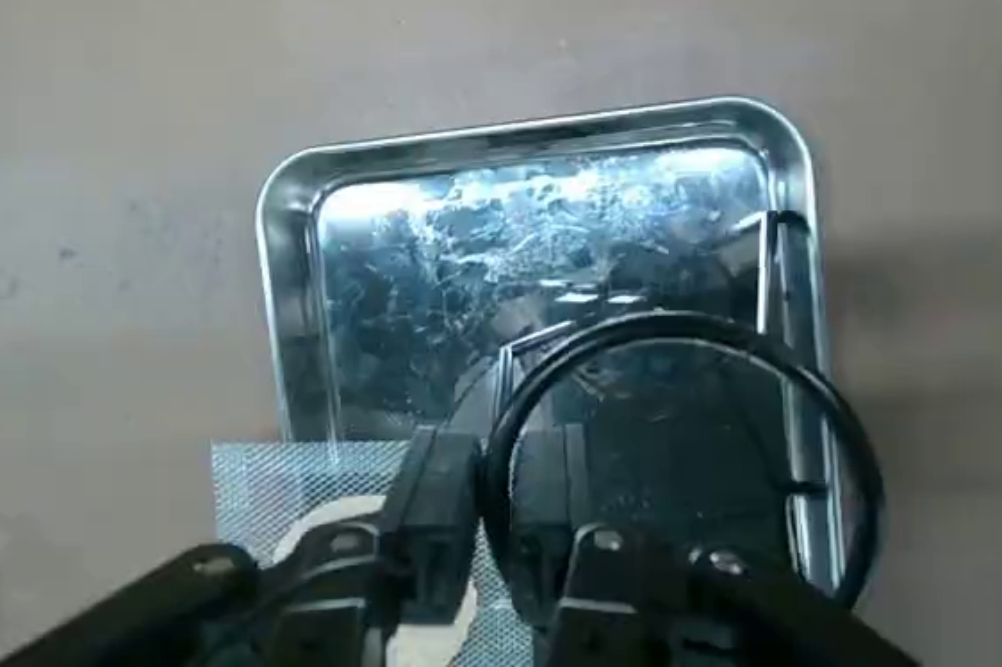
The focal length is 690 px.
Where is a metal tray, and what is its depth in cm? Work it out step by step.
Position in the image: (427, 261)
Edge pixels: (266, 304), (818, 236)
Apparent size = √((818 - 266)² + (304 - 236)²) = 556 px
Physical size ≈ 20.6 cm
Distance = focal length × physical size / apparent size = 690 × 20.6 / 556 = 25.6 cm
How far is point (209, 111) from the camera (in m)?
0.288
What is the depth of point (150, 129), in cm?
29.3
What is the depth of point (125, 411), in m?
0.304
